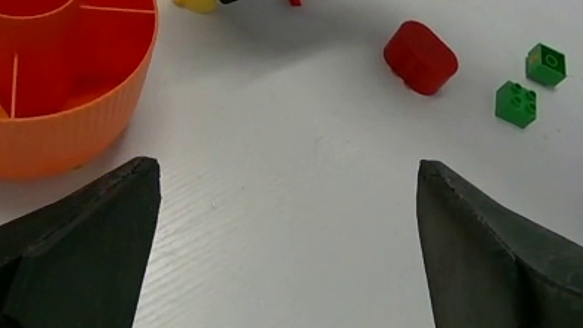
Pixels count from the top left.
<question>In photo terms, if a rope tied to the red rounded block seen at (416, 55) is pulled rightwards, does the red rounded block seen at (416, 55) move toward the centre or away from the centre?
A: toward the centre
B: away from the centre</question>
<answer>B</answer>
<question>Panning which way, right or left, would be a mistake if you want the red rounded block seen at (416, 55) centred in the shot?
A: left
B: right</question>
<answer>A</answer>
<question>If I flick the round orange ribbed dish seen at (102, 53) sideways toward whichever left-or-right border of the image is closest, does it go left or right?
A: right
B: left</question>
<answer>B</answer>
